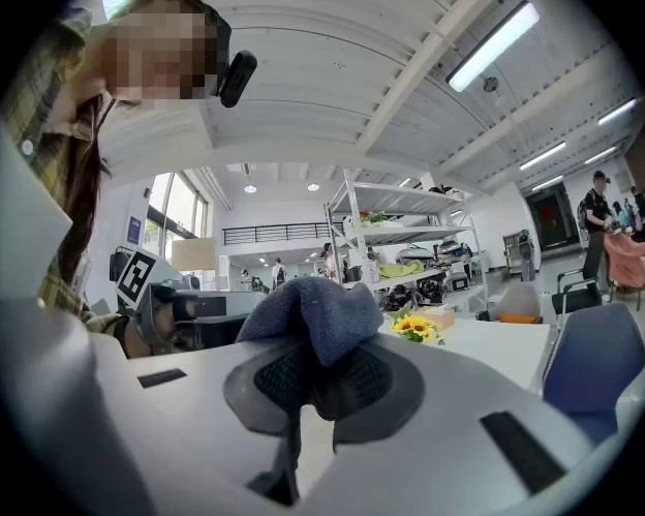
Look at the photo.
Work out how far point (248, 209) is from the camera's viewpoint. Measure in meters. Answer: 7.113 meters
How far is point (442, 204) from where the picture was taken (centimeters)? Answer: 185.3 centimeters
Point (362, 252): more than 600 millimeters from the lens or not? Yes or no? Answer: Yes
